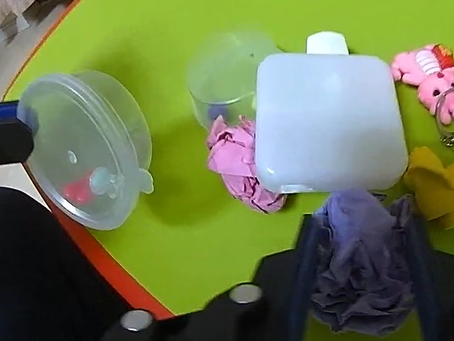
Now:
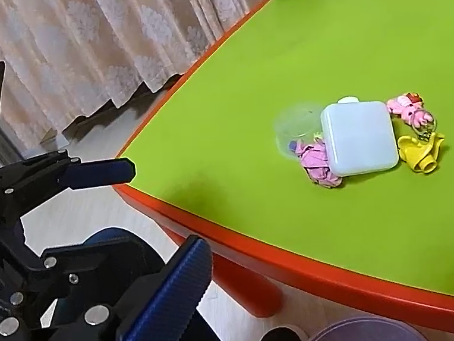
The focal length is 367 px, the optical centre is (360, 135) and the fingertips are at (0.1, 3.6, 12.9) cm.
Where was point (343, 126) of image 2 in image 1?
[293, 102]
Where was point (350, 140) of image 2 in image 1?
[303, 133]
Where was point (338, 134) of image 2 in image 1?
[277, 121]
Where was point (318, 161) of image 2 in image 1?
[238, 165]
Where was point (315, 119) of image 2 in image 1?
[253, 74]
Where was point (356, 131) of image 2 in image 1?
[319, 115]
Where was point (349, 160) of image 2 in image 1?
[297, 169]
